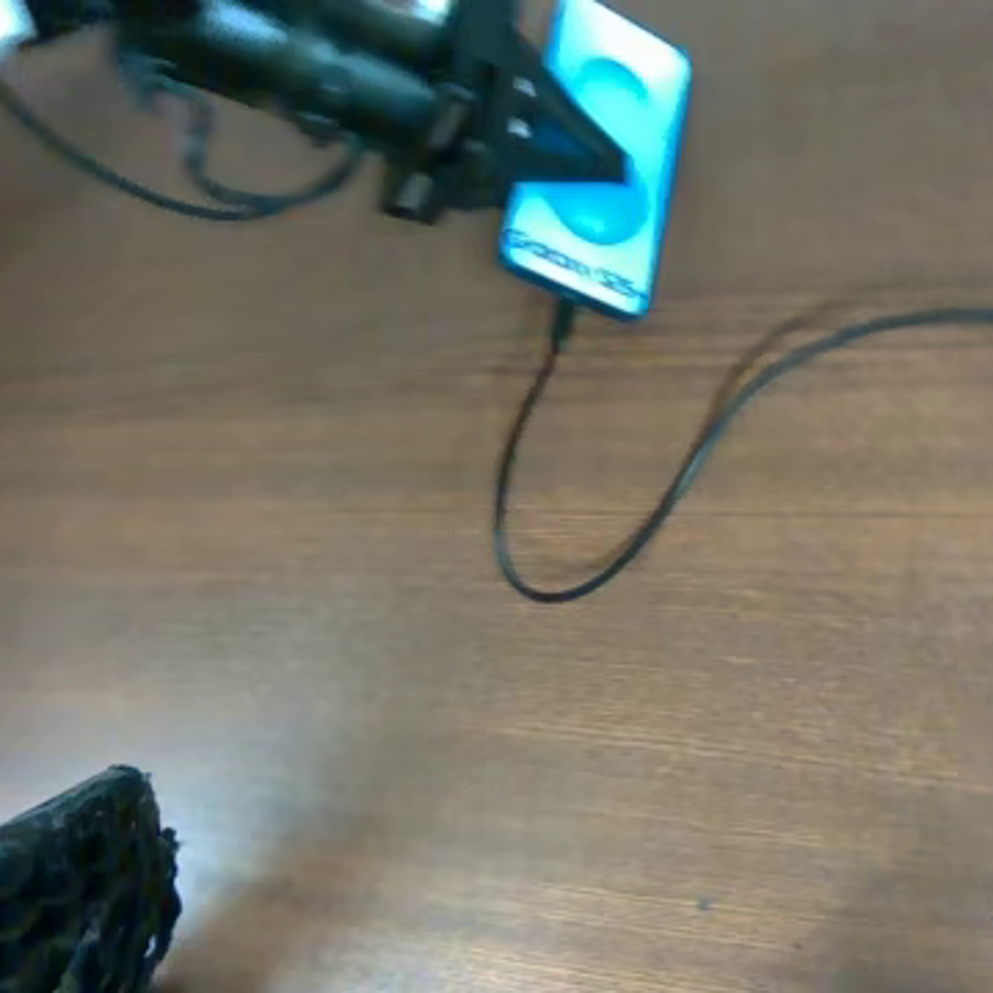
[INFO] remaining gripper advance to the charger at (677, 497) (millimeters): 299
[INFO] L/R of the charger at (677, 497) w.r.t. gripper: right
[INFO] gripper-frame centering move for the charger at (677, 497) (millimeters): 35 to the right, then 100 down
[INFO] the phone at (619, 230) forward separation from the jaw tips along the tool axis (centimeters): 35.8
